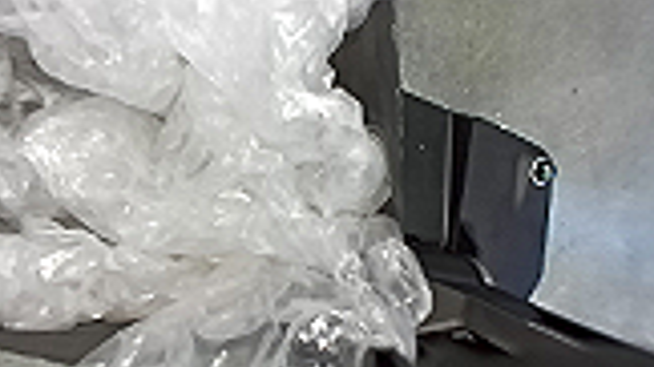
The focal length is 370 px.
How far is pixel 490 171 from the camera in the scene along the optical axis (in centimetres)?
64.9

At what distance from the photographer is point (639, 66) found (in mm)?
1273

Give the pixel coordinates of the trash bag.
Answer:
(220, 167)

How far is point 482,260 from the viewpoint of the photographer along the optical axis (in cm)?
62.8

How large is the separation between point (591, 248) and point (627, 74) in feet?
1.987

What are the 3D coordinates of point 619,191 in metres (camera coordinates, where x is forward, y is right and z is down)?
(1.281, 1.024, 0.028)

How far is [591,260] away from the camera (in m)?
1.249

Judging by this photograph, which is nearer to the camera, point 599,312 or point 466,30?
point 466,30

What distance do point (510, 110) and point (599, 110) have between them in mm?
397

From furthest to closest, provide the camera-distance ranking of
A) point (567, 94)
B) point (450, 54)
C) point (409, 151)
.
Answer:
point (567, 94) > point (450, 54) > point (409, 151)

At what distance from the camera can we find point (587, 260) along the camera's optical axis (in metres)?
1.239

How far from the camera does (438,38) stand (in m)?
0.942

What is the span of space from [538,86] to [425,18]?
1.424ft

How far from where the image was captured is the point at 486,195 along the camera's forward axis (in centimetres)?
64.1

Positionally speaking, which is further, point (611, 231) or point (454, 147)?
point (611, 231)

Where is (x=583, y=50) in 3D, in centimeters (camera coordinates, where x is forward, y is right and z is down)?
(115.3, 80.5, -41.9)

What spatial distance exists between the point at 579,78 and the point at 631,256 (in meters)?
0.701

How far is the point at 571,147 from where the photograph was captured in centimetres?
116.5
